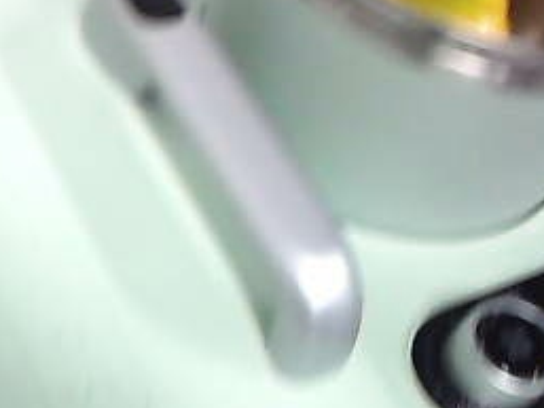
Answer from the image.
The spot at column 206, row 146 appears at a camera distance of 26.6 cm.
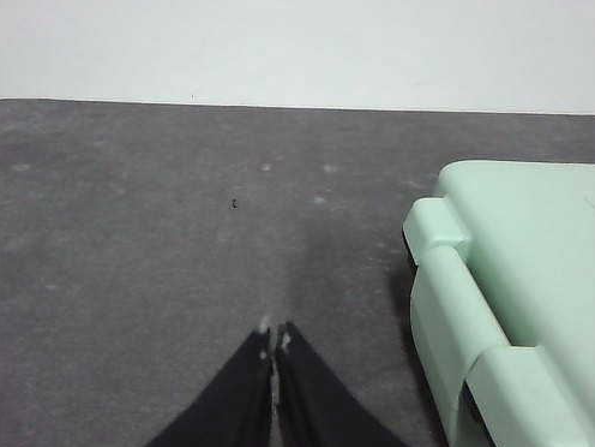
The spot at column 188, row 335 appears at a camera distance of 32.4 cm.
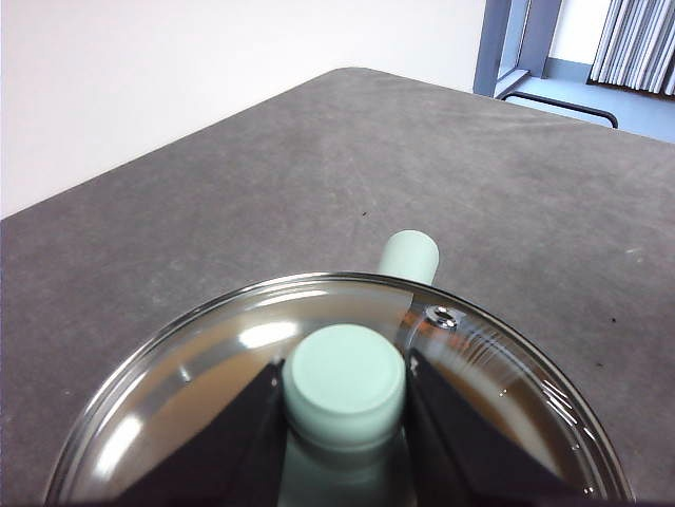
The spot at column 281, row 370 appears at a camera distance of 10.9 cm.
